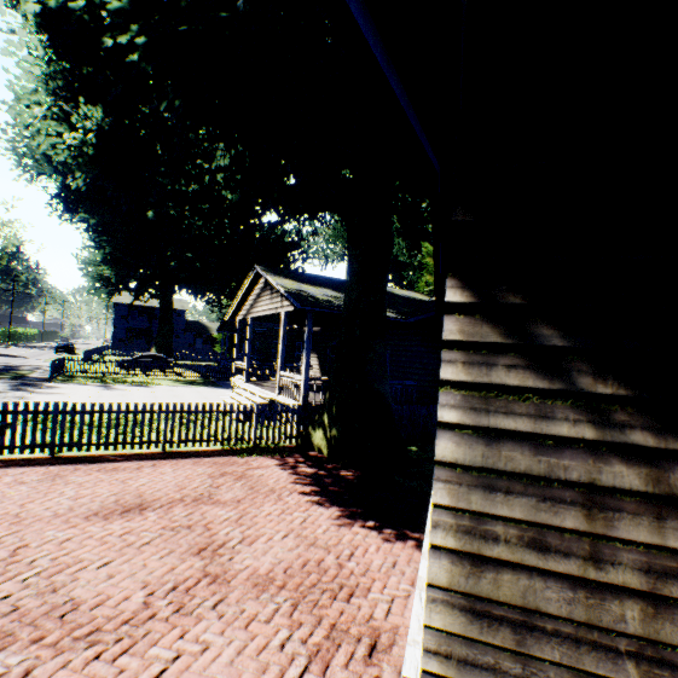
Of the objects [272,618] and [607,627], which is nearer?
[607,627]

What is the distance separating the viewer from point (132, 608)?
4.19 meters

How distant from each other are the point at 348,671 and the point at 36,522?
5.28 metres

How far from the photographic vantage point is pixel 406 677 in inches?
92.4

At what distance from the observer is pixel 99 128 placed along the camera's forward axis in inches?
336

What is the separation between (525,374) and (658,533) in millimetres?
971

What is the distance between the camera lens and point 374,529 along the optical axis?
666 cm

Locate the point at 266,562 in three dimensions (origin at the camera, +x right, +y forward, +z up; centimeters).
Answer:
(-102, 535, -312)

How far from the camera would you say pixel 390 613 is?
4528mm

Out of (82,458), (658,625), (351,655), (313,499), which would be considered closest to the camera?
(658,625)

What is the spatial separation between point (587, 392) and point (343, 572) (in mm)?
4512

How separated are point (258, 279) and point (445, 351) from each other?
1733 centimetres

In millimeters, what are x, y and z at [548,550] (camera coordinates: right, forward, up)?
(1112, 2093, -1129)

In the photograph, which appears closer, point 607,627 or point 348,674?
point 607,627

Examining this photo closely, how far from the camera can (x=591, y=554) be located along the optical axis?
2.04m

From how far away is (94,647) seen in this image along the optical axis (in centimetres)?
362

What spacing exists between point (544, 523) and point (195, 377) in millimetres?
32714

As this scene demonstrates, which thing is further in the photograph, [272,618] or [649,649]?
[272,618]

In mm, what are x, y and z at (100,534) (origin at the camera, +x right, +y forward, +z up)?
(-3574, 5667, -2942)

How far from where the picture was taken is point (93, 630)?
12.5 ft

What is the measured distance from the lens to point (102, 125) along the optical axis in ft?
28.4

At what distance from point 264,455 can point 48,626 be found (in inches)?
272

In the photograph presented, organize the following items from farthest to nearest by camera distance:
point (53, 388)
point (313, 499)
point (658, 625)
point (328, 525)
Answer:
point (53, 388) → point (313, 499) → point (328, 525) → point (658, 625)
